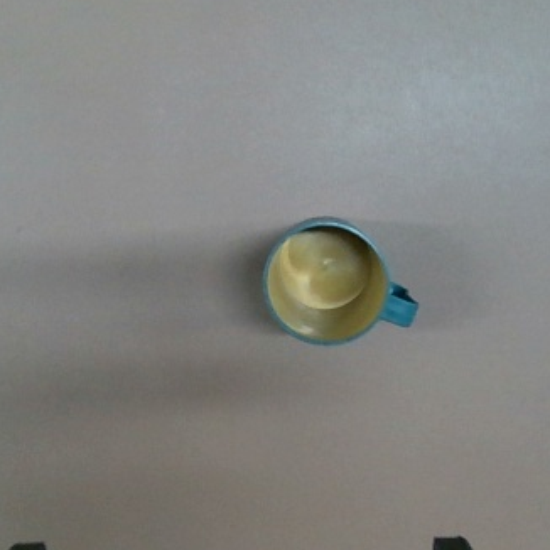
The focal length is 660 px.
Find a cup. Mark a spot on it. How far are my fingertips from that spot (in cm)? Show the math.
Where the fingertips would meet: at (244, 549), depth ≈ 16.4 cm
Cup: at (326, 282), depth ≈ 51.8 cm
Forward = object depth - fingertip depth = 51.8 - 16.4 = 35.4 cm
Right of the fingertips ≈ 4.2 cm
Down from the fingertips ≈ -8.3 cm
Straight-line distance = √(forward² + right² + down²) = √(35.4² + 4.2² + (-8.3)²) = 36.6 cm
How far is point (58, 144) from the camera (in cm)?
51.2
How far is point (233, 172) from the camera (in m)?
0.51
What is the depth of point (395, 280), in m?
0.52
